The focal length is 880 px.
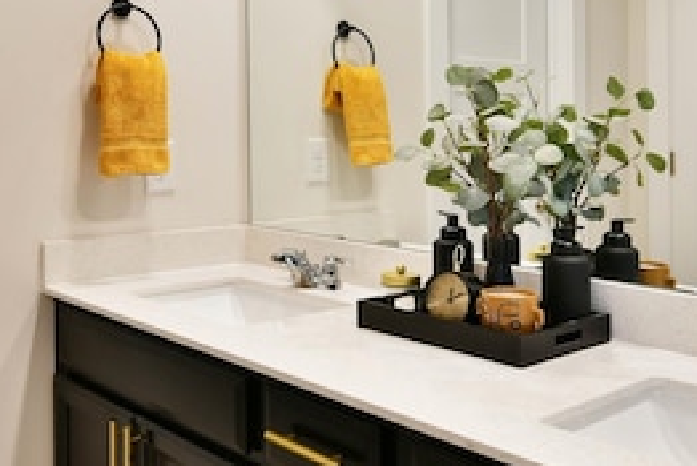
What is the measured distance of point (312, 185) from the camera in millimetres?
2244

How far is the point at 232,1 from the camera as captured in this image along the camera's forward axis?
230cm

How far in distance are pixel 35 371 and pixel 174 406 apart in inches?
22.1

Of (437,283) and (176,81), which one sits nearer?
(437,283)

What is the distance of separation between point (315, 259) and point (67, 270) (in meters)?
0.59

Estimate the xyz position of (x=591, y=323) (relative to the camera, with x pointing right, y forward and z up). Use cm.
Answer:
(41, 157, -15)

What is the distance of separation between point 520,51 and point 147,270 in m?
1.04

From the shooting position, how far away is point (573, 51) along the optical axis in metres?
1.68

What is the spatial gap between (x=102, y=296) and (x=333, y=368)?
0.72 m

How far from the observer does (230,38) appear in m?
2.30

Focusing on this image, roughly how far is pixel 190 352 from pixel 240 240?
2.66 ft

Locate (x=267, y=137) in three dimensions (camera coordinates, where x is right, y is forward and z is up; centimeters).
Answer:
(-22, 232, 26)

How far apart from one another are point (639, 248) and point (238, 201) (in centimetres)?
111

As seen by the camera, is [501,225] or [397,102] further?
[397,102]

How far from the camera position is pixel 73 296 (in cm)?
192

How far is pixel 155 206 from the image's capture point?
86.8 inches

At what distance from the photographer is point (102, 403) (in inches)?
73.2

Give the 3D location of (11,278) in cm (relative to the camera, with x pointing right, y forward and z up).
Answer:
(-76, 196, -10)

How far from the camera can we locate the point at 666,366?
1459 mm

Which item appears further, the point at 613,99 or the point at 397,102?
the point at 397,102

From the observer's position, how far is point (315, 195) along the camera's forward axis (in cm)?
225
